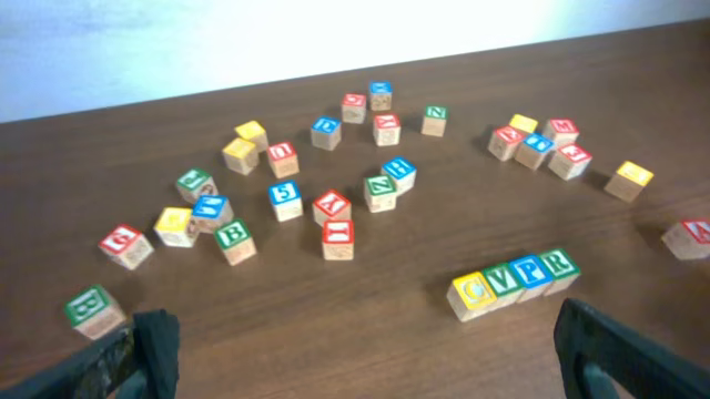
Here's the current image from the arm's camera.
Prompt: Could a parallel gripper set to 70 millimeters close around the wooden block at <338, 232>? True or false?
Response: True

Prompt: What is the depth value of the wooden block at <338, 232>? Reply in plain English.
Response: Its depth is about 370 millimeters.

